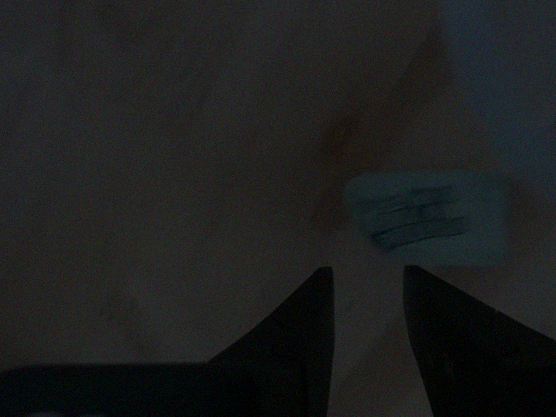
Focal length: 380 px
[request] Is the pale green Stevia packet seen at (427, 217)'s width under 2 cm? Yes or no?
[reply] no
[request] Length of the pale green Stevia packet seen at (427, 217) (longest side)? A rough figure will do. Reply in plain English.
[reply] Judging from the image, the pale green Stevia packet seen at (427, 217) is about 5 cm long.
